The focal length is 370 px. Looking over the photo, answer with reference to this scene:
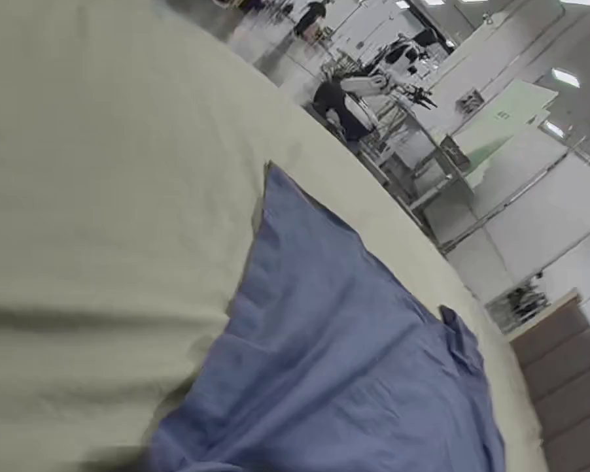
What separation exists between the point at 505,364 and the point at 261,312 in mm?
1125

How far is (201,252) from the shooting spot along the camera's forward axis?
29.8cm

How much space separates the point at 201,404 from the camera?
196 mm

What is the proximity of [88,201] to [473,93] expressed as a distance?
21.872 ft

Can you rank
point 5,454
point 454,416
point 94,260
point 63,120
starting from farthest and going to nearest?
point 454,416 > point 63,120 > point 94,260 > point 5,454

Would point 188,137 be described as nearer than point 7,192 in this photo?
No

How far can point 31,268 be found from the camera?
171mm

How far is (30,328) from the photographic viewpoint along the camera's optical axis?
0.15 metres

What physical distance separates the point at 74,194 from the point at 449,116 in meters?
6.50

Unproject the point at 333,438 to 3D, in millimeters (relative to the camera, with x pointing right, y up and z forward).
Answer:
(38, -157, 266)

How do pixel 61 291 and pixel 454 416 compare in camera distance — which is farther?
pixel 454 416

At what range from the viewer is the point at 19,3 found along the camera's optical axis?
376 mm

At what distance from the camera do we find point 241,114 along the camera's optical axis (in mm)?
617

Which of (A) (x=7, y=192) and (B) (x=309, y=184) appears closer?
(A) (x=7, y=192)

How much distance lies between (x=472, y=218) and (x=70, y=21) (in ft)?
13.10

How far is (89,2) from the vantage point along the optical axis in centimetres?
54.6

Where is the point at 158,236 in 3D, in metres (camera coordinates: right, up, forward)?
(-0.104, 0.001, 0.272)

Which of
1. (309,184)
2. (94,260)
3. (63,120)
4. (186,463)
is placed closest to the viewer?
(186,463)

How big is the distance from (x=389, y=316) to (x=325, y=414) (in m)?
0.24

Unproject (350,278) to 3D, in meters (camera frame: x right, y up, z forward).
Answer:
(0.073, -0.053, 0.483)

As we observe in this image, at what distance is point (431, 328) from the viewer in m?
0.63

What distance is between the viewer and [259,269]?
0.34 m

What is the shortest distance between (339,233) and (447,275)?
0.68 m
